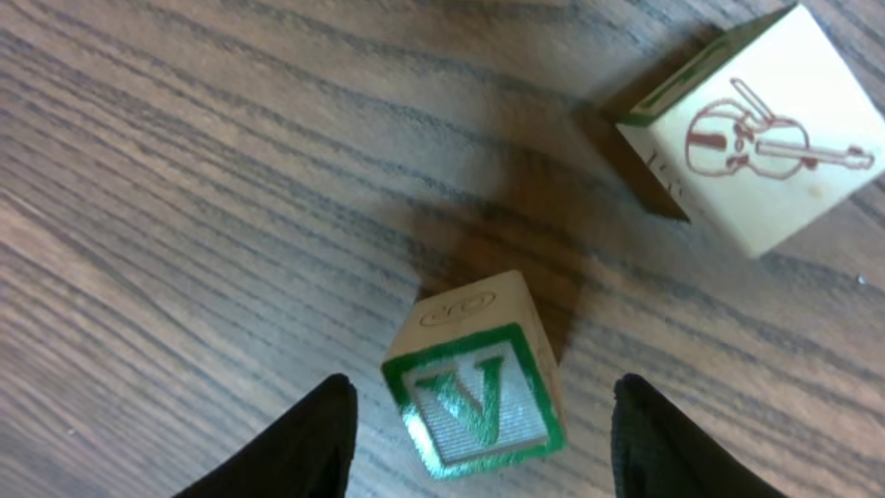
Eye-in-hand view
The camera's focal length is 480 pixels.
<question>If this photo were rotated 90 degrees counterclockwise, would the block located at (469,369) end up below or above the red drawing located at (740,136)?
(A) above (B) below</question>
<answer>B</answer>
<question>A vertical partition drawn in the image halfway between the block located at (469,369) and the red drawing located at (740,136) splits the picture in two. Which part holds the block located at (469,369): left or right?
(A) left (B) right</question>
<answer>A</answer>
